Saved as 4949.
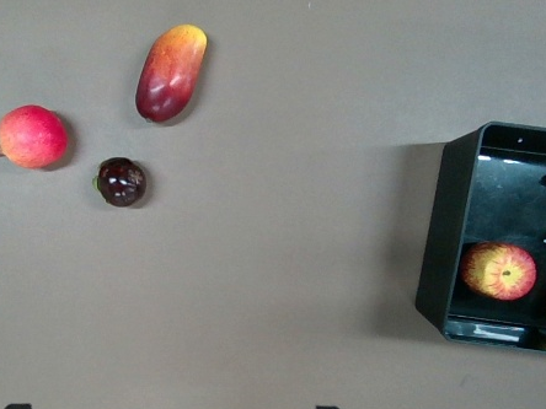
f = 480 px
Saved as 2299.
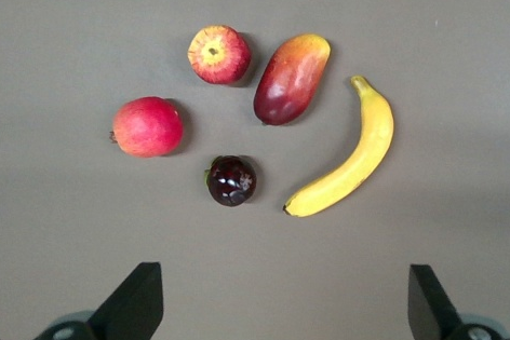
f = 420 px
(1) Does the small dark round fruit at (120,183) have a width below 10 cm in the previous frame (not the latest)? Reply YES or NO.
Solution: YES.
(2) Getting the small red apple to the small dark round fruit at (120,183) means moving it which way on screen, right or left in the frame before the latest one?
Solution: Left.
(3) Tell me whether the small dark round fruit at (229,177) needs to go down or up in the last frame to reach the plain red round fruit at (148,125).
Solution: Up.
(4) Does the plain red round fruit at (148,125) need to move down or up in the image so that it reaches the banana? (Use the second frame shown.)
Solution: Down.
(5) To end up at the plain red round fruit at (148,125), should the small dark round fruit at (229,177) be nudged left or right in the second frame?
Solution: Left.
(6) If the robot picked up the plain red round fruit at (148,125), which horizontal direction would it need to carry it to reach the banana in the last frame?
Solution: Right.
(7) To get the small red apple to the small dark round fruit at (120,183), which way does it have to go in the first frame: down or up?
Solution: Up.
